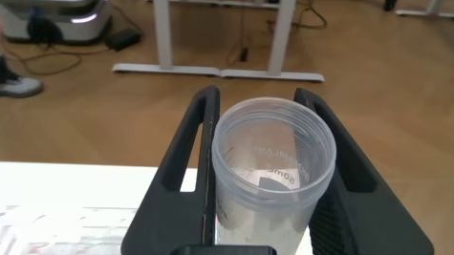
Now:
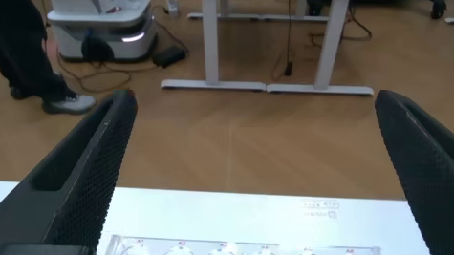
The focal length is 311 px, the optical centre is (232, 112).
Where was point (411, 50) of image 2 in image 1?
[362, 39]
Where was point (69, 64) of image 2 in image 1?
[12, 45]
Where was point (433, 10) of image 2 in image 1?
[385, 3]
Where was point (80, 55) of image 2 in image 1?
[26, 36]
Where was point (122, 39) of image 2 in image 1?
[72, 20]
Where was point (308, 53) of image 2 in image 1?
[264, 39]
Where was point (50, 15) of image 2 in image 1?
out of view
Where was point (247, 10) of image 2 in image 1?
out of view
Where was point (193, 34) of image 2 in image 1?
[150, 18]
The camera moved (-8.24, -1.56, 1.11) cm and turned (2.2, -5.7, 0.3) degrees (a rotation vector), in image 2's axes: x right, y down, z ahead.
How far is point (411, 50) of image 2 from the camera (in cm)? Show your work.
In image 1: (362, 39)
Lens distortion: small
With the camera's turn undone = (362, 39) rotated by (-2.2, 5.7, -0.3) degrees = (398, 48)
Parallax in x = 398 - 411 = -13 px
Pixels from centre = 398 - 232 = 166 px
Depth = (focal length · move right - pixels from centre · move ahead) / parallax = (311 · (-8.24) - 166 · 1.11) / (-13) = (-2562.64 - 184.26) / (-13) = -2746.9 / (-13) = 211.3 cm
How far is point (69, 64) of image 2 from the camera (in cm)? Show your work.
In image 1: (12, 45)
Lens distortion: small
With the camera's turn undone = (12, 45) rotated by (-2.2, 5.7, -0.3) degrees = (57, 62)
Parallax in x = 57 - 69 = -12 px
Pixels from centre = 57 - 232 = -175 px
Depth = (focal length · move right - pixels from centre · move ahead) / parallax = (311 · (-8.24) - (-175) · 1.11) / (-12) = (-2562.64 - (-194.25)) / (-12) = -2368.39 / (-12) = 197.4 cm
